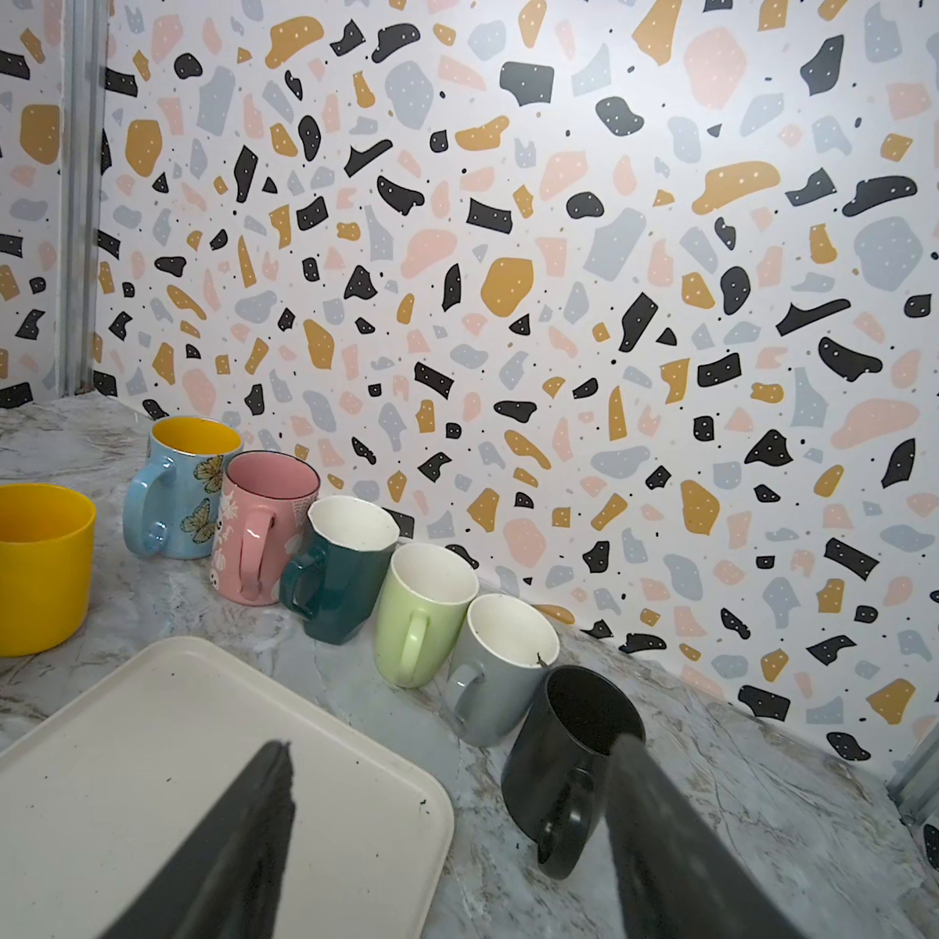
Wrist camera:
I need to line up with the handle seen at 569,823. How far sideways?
7.9 cm right, more or less.
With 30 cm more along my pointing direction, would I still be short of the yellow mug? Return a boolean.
false
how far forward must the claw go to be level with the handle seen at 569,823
14.3 cm from the fingertips.
